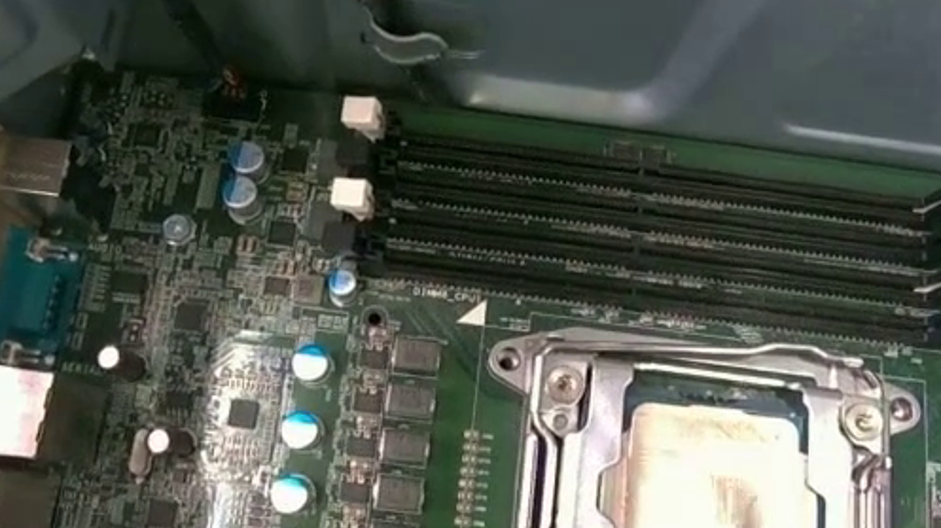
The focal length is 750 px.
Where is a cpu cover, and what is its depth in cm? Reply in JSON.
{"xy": [695, 366], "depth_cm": 17.3}
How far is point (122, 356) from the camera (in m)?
0.162
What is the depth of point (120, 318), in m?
0.174
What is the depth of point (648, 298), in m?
0.179
